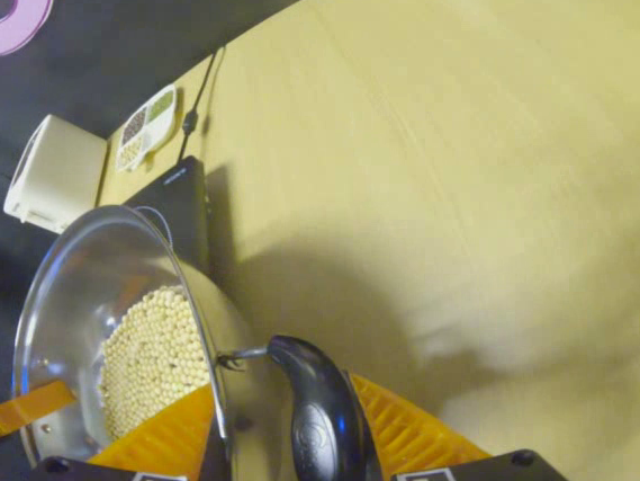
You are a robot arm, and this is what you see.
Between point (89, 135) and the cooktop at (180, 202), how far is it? 0.452 meters
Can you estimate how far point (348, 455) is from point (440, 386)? 0.174 meters
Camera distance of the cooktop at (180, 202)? 0.370 meters
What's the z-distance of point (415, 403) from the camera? 0.236 meters
